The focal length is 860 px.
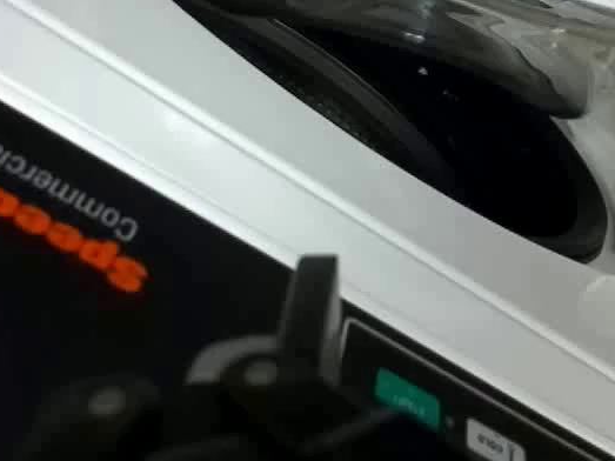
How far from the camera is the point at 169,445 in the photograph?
0.11 metres

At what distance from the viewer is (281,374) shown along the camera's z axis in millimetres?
118

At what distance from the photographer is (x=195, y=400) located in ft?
0.39

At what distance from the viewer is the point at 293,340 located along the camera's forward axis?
13.0 centimetres

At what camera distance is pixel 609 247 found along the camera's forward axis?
52.1 centimetres
